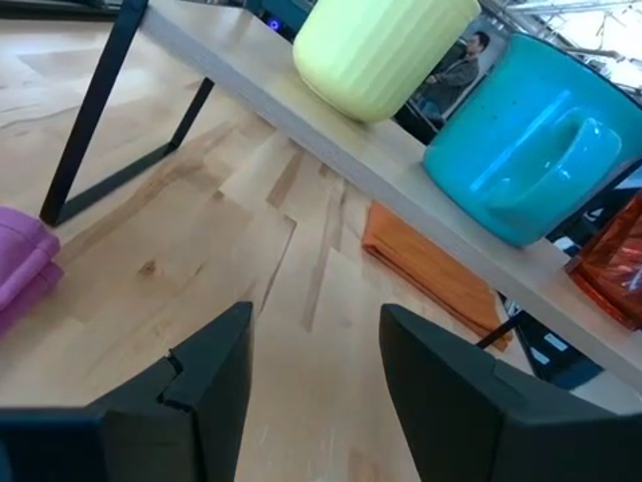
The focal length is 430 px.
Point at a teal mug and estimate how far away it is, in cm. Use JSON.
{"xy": [547, 133], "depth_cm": 27.7}
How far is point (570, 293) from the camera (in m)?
0.345
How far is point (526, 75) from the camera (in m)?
0.282
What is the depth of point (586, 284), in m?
0.370
